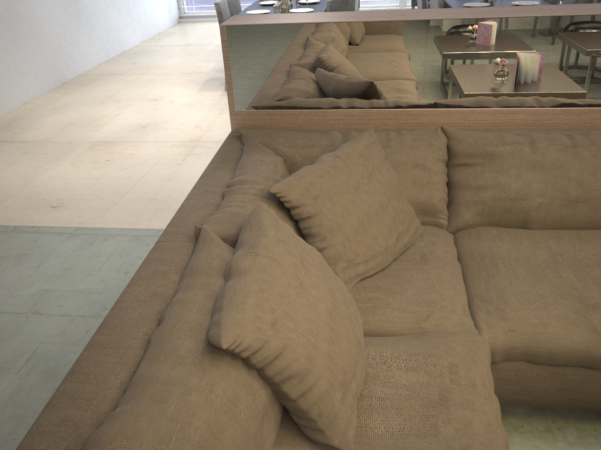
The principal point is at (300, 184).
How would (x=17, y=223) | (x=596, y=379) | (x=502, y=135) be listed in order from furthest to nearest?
1. (x=17, y=223)
2. (x=502, y=135)
3. (x=596, y=379)

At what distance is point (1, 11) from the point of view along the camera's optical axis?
437 centimetres

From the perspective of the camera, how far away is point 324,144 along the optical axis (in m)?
1.75

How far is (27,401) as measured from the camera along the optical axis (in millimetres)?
1655

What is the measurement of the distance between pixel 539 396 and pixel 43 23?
5149mm

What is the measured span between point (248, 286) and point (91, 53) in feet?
18.0

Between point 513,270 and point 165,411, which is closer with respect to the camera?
point 165,411

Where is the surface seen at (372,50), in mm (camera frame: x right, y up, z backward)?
(257, 474, -1841)

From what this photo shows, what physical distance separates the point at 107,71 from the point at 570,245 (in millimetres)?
5153

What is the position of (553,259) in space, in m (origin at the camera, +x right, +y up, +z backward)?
(0.74, -0.22, -1.52)

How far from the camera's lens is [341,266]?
4.70 feet

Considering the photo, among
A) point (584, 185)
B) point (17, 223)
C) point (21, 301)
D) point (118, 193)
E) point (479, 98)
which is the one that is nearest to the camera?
point (584, 185)

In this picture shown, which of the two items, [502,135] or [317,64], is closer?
[502,135]

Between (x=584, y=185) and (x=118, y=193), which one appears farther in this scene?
(x=118, y=193)

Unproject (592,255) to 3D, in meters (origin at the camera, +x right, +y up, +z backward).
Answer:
(0.86, -0.21, -1.53)

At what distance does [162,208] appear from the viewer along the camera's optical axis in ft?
9.05

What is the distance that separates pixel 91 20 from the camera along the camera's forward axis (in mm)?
5764

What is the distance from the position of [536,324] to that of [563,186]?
1.69 ft

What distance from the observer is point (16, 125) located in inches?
162

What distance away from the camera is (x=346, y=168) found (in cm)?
153

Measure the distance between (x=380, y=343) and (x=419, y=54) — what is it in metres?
1.04

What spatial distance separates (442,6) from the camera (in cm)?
421

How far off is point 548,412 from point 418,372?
627 millimetres
